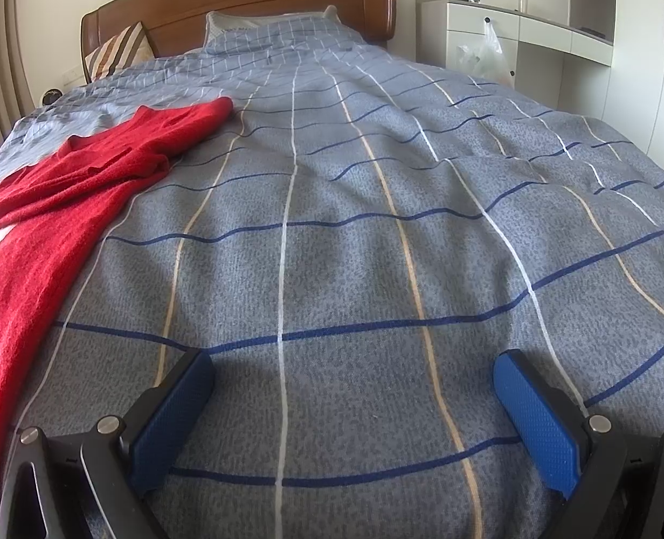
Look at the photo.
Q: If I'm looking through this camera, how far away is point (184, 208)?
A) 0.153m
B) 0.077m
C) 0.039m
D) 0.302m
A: A) 0.153m
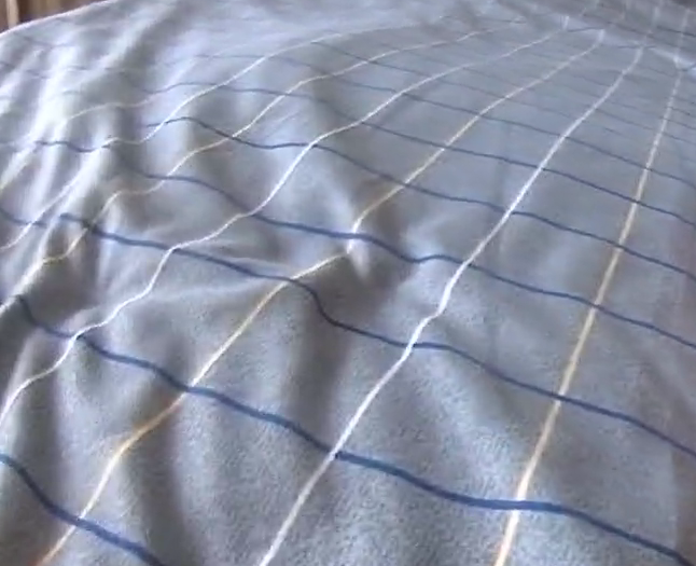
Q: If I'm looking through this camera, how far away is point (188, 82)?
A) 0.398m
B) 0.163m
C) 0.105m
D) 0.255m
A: A) 0.398m
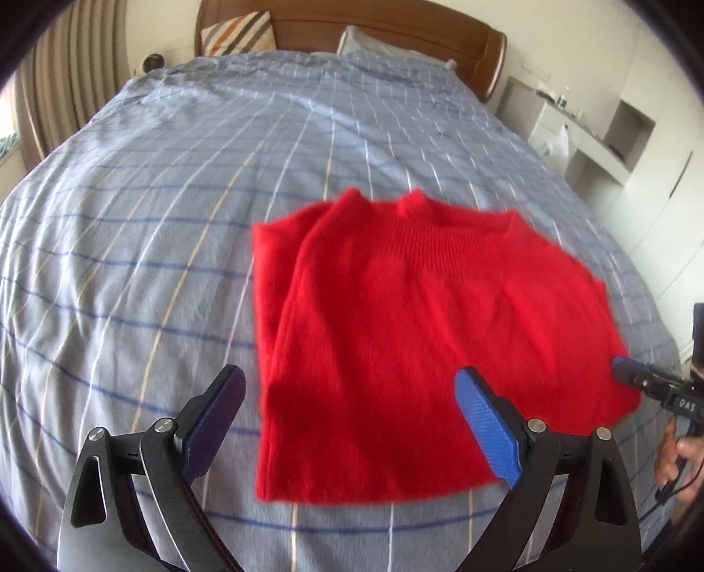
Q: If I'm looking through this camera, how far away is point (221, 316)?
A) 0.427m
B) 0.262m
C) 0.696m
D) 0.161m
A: D) 0.161m
